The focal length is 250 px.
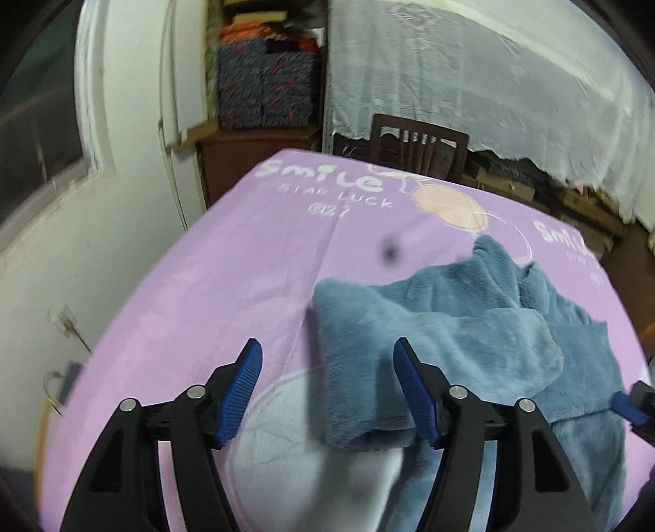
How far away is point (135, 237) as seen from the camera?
0.809 metres

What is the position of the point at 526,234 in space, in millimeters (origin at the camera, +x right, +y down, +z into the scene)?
(384, -85, 372)

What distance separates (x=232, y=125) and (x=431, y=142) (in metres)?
0.955

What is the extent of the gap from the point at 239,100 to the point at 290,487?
4.487 feet

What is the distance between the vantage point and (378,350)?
13.9 centimetres

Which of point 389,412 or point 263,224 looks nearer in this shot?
point 389,412

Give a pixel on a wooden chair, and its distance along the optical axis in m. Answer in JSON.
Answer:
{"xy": [418, 143], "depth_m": 0.699}

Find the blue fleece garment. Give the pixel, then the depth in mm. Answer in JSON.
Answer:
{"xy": [463, 336], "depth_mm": 158}

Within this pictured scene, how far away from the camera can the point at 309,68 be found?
0.813 m

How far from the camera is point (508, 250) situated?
0.328 m

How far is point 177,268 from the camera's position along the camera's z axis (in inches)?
9.63

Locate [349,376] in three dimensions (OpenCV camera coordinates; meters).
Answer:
(0.012, 0.054, 0.132)

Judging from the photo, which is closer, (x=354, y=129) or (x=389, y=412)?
(x=389, y=412)

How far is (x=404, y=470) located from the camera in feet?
0.413

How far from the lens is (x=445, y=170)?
0.781 meters

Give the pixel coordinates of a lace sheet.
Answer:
(471,74)

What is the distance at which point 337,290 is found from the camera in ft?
0.603

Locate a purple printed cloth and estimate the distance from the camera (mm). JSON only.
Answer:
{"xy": [246, 266], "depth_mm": 256}

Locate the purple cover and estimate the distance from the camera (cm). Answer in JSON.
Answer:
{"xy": [229, 287], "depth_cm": 23.3}

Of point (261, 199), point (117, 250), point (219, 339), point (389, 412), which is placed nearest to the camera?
point (389, 412)

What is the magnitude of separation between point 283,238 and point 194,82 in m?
1.102

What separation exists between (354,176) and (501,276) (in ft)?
1.032
